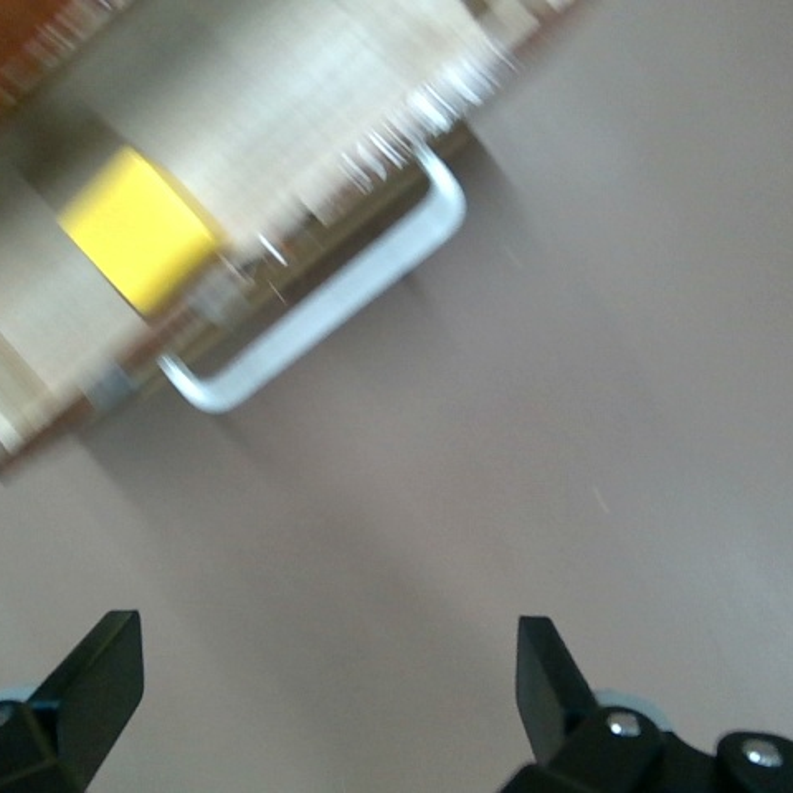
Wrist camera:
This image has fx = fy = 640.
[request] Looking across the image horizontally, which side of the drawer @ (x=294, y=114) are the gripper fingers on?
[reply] right
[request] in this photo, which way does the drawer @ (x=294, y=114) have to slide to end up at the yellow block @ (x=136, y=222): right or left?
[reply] left
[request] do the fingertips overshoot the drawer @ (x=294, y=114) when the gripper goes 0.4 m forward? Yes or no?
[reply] Yes.
